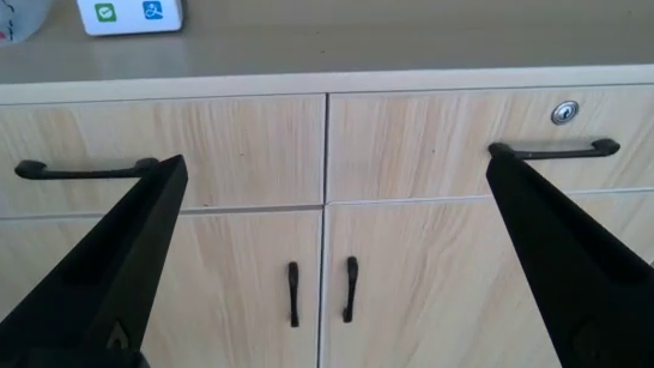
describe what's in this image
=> A light wood-grain cabinet with two drawers above two doors, all with dark handles, seen between two black gripper fingers, with a white object bearing green and blue icons on the countertop.
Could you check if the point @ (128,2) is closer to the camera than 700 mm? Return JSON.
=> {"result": true}
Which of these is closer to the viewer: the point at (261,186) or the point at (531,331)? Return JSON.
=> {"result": "point at (261,186)"}
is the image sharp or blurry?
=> Slightly soft, but clear enough
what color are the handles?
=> black
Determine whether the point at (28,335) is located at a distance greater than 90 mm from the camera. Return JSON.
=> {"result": false}
